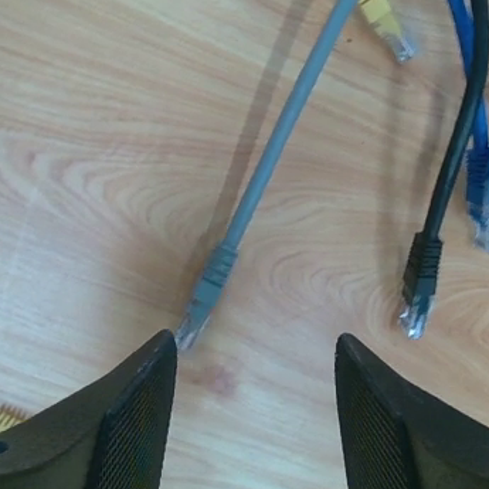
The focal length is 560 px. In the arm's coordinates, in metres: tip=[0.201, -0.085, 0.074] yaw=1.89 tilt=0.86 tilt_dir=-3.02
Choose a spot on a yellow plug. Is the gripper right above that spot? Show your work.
Yellow plug: at (377, 10)
Where the gripper would land: (218, 325)
Gap right in the image: about 0.055 m
Gap up in the image: about 0.117 m
Image right, in the arm's axes = (cos(yaw), sin(yaw)) = (cos(1.89), sin(1.89)) = (-0.314, 0.949)
Image up, in the arm's axes = (-sin(yaw), cos(yaw)) = (-0.949, -0.314)
Move = gap right * image right + gap up * image up = 0.055 * (-0.314, 0.949) + 0.117 * (-0.949, -0.314) = (-0.128, 0.015) m
Target = tip + move = (0.201, -0.085) + (-0.128, 0.015) = (0.073, -0.070) m
Distance to move = sqrt((-0.128)^2 + 0.015^2) = 0.129 m
Lined up (within 0.02 m)? 0.129 >= 0.02, so no
